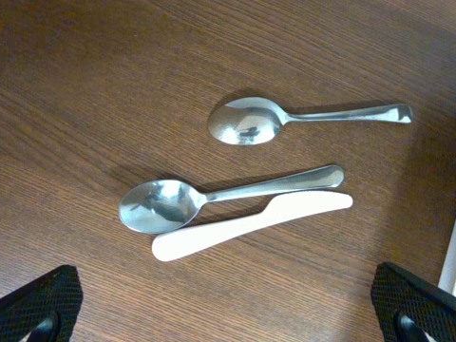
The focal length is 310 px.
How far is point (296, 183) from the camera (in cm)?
27.0
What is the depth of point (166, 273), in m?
0.253
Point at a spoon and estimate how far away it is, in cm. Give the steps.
Location: (161, 204)
Edge pixels: (118, 211), (338, 184)
Size in pixels = √((338 − 118)² + (211 − 184)²) = 222 px
Actual size ≈ 18.6 cm
Depth = focal length × actual size ÷ size in pixels = 310 × 18.6 ÷ 222 = 26.0 cm
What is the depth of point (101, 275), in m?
0.248
